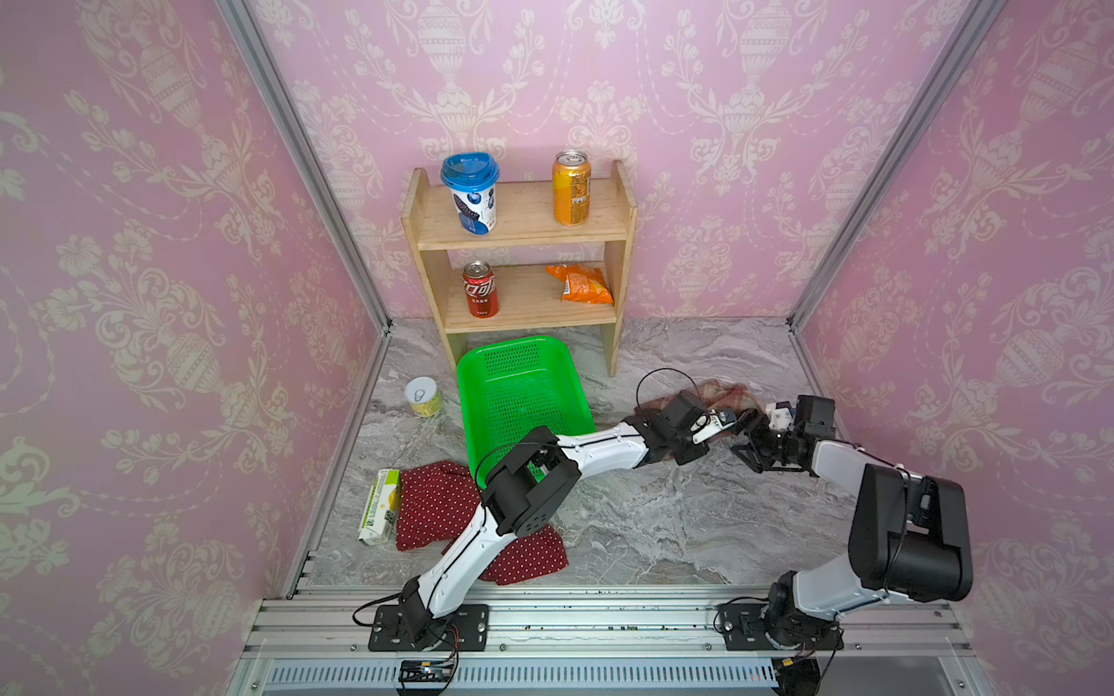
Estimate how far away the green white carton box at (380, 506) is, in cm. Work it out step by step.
Real size ≈ 15.0 cm
Edges: (374, 546), (387, 467)
Apparent size = √((387 − 374)² + (546 − 467)²) = 80 px
Focal length ≈ 430 px
Depth = focal length × real size / apparent size = 430 × 15.0 / 80 = 80.6 cm
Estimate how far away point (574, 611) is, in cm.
78.9
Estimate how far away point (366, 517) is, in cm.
83.8
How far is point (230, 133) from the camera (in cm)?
71.9
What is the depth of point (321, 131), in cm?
86.5
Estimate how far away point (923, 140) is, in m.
0.828
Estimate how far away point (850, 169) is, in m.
0.919
